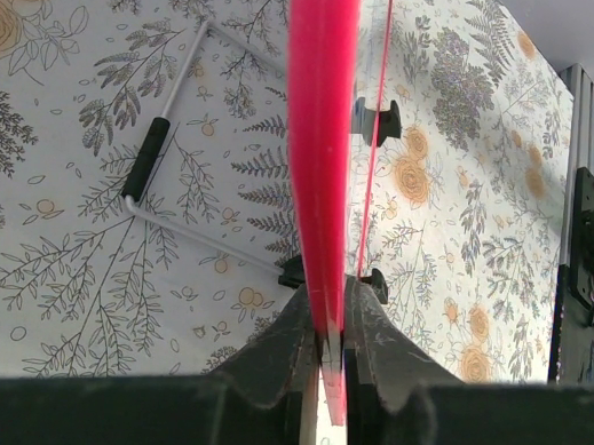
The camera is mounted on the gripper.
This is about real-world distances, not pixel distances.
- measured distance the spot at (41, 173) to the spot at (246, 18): 188 millimeters
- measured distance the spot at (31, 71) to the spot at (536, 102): 572 millimeters
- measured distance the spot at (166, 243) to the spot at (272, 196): 82 millimeters
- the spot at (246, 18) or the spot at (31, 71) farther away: the spot at (246, 18)
